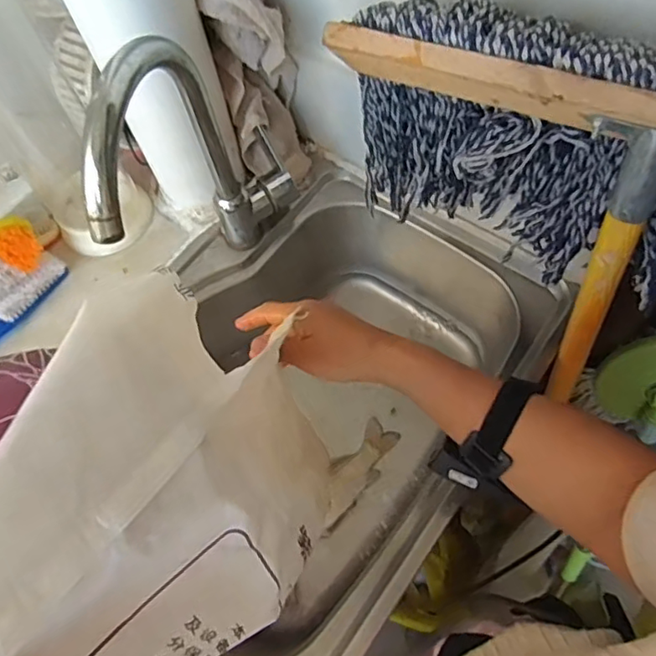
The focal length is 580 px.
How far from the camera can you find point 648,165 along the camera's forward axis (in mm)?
369

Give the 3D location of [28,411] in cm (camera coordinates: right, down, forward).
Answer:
(-13.8, 3.9, 27.1)

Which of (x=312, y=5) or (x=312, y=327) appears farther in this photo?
(x=312, y=5)

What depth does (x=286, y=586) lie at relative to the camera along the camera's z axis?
36.3cm

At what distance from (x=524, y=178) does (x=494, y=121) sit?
0.059 m

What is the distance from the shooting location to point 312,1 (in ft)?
1.889

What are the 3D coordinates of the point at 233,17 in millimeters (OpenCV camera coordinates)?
(-88, -291, 542)

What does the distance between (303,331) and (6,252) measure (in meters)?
0.374

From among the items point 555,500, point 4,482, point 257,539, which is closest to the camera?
point 4,482

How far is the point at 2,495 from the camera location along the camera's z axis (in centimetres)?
25.2

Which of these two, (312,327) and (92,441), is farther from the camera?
(312,327)

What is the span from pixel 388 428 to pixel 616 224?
427 mm

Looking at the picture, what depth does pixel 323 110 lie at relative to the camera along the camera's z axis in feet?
2.261

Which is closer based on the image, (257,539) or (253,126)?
(257,539)

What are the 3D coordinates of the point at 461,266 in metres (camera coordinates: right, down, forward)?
(0.164, -0.076, 0.707)

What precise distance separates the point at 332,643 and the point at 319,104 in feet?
1.885

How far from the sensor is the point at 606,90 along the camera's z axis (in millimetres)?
343

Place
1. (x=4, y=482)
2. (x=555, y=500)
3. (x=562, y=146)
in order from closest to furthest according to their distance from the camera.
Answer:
(x=4, y=482)
(x=555, y=500)
(x=562, y=146)

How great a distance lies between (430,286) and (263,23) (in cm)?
38.4

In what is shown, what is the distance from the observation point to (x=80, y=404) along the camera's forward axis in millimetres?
285

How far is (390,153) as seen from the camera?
55.3 cm

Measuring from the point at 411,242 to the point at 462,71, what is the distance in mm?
358

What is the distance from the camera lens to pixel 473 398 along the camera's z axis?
43.2 cm
